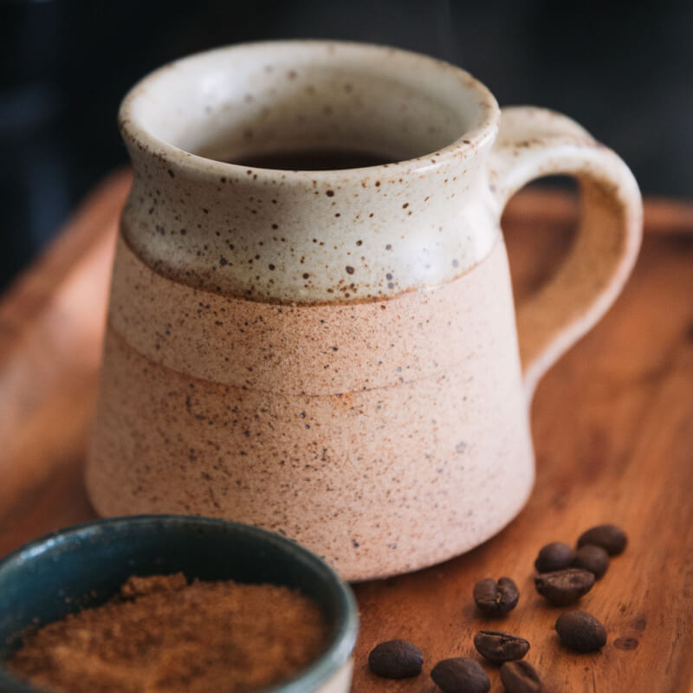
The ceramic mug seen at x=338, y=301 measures 10.1 centimeters across.
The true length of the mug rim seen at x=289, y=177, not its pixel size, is 7.6 centimeters.
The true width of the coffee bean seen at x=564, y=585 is 0.7 centimeters.
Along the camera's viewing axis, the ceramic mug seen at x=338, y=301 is 30.5 centimeters out.
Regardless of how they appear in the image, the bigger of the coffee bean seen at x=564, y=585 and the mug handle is the mug handle.
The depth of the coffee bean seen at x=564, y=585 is 32.7 centimeters.
